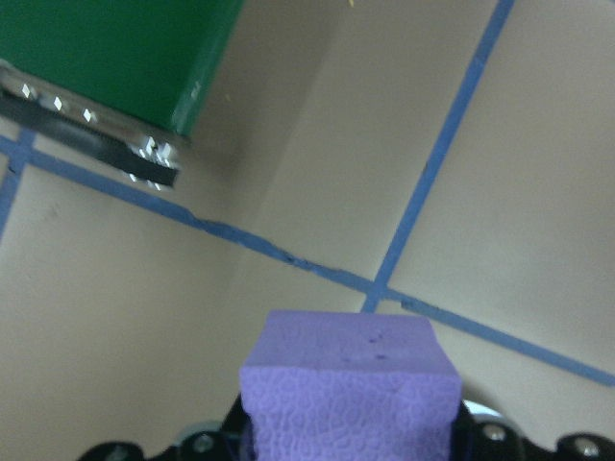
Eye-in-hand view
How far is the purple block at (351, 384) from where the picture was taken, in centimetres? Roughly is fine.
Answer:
12
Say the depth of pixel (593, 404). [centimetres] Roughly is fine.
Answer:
32
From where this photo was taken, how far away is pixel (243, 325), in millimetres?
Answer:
285
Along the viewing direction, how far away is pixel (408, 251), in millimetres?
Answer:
286
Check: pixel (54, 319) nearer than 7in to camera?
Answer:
No.
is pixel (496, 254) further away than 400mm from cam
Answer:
No.
